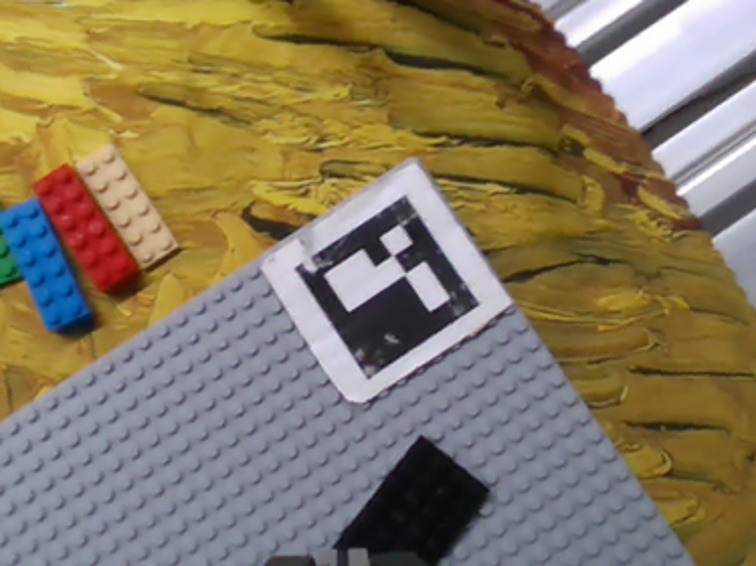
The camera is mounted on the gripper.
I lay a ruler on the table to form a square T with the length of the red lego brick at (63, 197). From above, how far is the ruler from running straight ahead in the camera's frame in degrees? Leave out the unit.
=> 56
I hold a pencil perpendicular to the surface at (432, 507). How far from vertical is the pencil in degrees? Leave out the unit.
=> 1
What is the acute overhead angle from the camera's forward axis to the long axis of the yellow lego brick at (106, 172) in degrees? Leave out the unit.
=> 37
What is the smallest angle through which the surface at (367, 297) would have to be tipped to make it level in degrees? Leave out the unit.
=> 1
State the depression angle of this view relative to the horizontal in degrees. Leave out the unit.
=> 82
